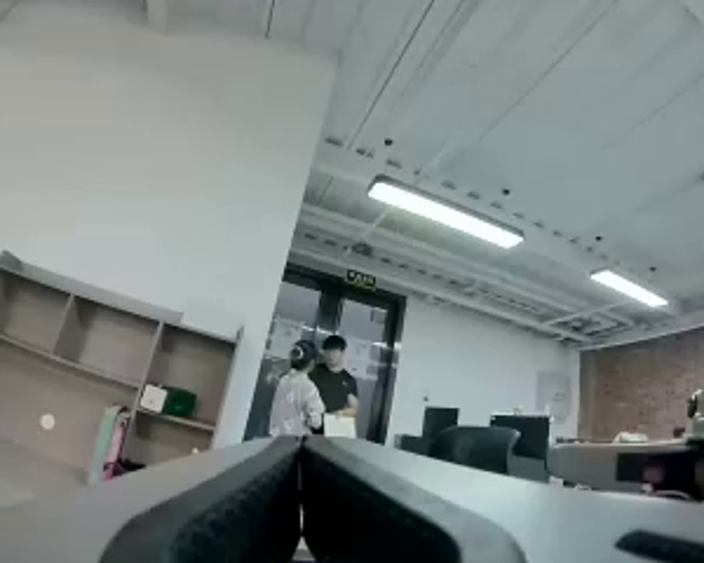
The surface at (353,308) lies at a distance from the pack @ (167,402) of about 3.52 m.
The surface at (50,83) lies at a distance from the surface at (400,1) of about 1.74 m.
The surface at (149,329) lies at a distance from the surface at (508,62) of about 2.18 m.
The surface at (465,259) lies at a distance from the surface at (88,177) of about 3.24 m.
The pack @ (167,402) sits 0.90 m from the camera.
